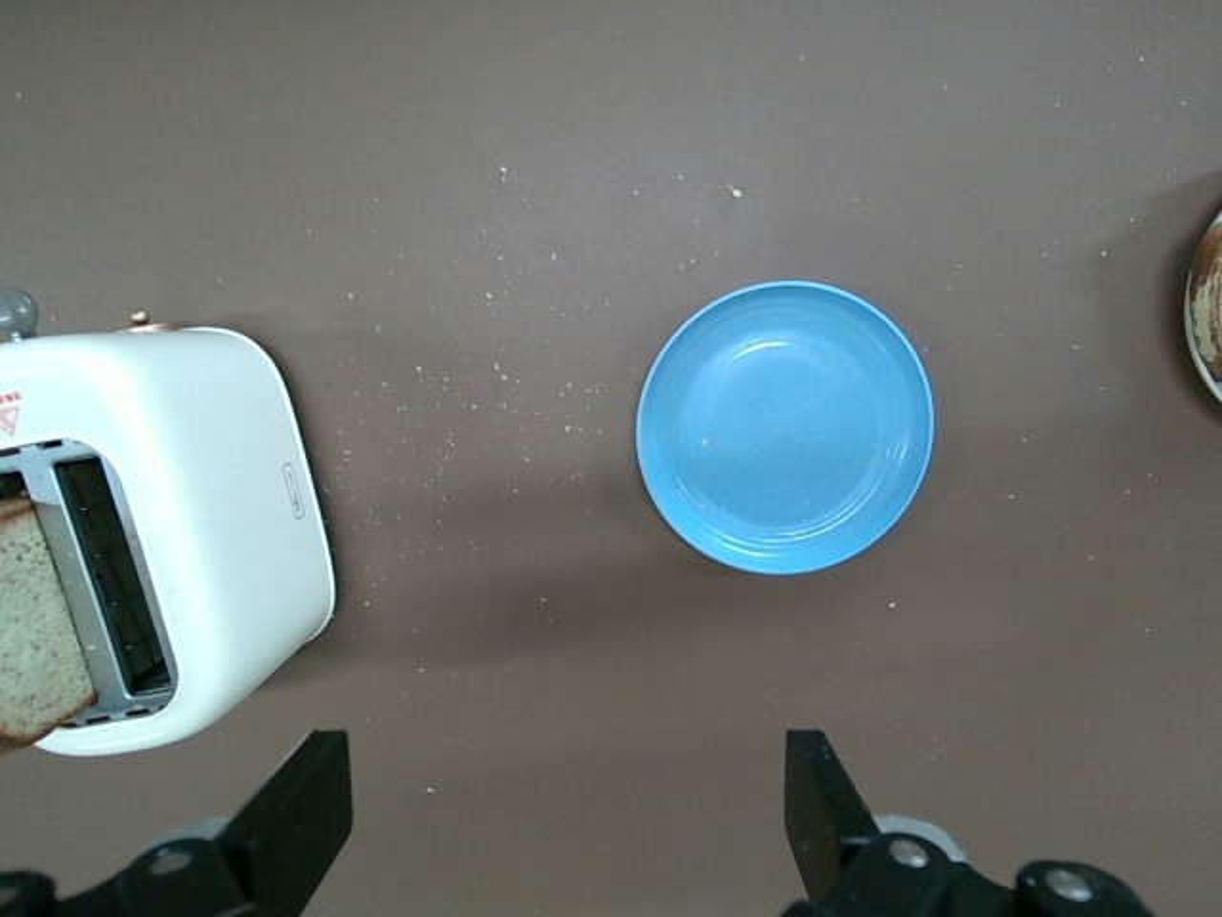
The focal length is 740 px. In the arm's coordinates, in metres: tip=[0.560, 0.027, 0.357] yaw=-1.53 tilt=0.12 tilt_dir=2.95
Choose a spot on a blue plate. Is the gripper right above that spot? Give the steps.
Blue plate: pixel (787, 411)
Going straight down, the gripper lands at: (617, 446)
Error right in the image ≈ 0.117 m
Error up in the image ≈ 0.023 m
Image right, in the arm's axes = (cos(yaw), sin(yaw)) = (cos(-1.53), sin(-1.53)) = (0.041, -0.999)
Image up, in the arm's axes = (-sin(yaw), cos(yaw)) = (0.999, 0.041)
Move = error right × image right + error up × image up = 0.117 × (0.041, -0.999) + 0.023 × (0.999, 0.041) = (0.028, -0.116) m
Target = tip + move = (0.560, 0.027) + (0.028, -0.116) = (0.588, -0.089) m
Distance to move = √(0.028² + (-0.116)²) = 0.119 m
Lined up (within 0.02 m)? 0.119 ≥ 0.02, so no
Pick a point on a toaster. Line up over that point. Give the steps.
Toaster: pixel (149, 444)
Going straight down, the gripper lands at: (617, 446)
Error right in the image ≈ -0.228 m
Error up in the image ≈ 0.034 m
Image right, in the arm's axes = (cos(yaw), sin(yaw)) = (cos(-1.53), sin(-1.53)) = (0.041, -0.999)
Image up, in the arm's axes = (-sin(yaw), cos(yaw)) = (0.999, 0.041)
Move = error right × image right + error up × image up = -0.228 × (0.041, -0.999) + 0.034 × (0.999, 0.041) = (0.025, 0.229) m
Target = tip + move = (0.560, 0.027) + (0.025, 0.229) = (0.585, 0.256) m
Distance to move = √(0.025² + 0.229²) = 0.230 m
Already lined up (within 0.02 m)? 0.230 ≥ 0.02, so no
